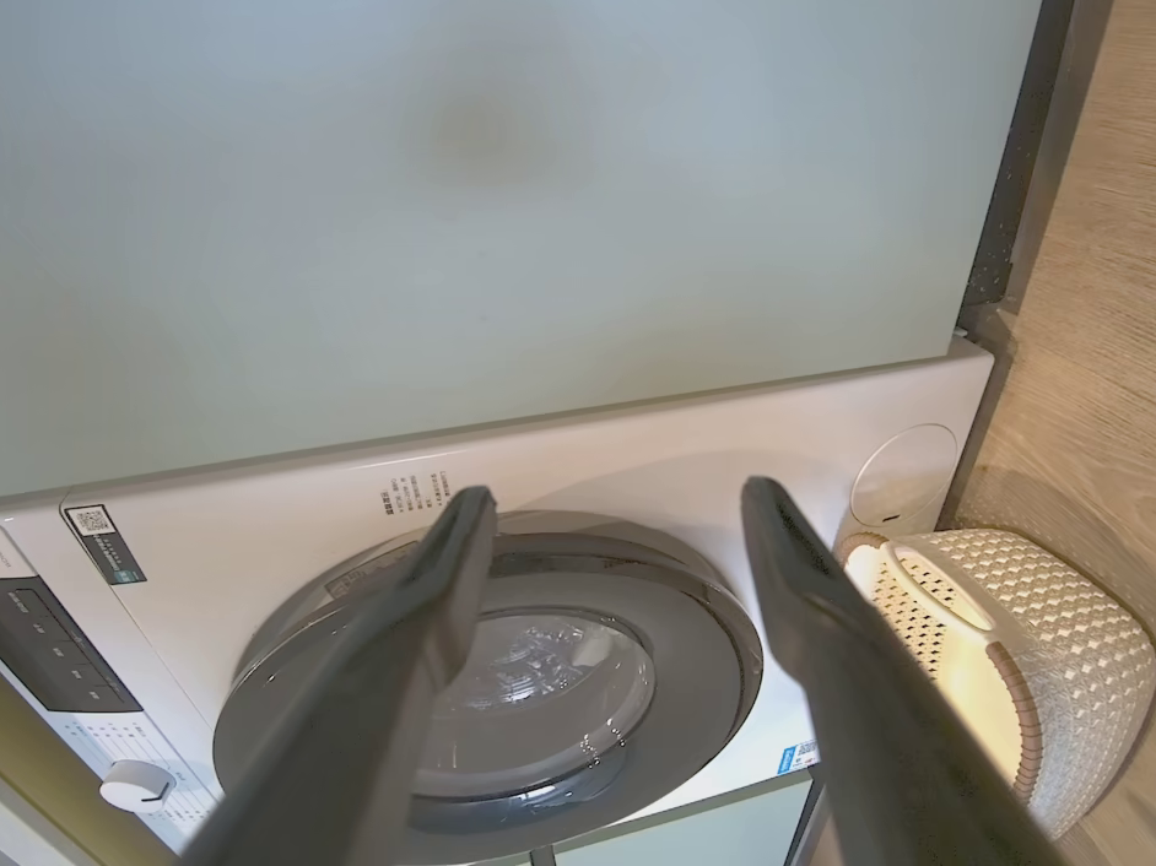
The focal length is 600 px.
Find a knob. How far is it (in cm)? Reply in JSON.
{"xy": [135, 785], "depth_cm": 47.0}
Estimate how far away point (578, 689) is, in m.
0.673
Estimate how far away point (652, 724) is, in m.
0.617
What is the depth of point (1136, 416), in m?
0.422
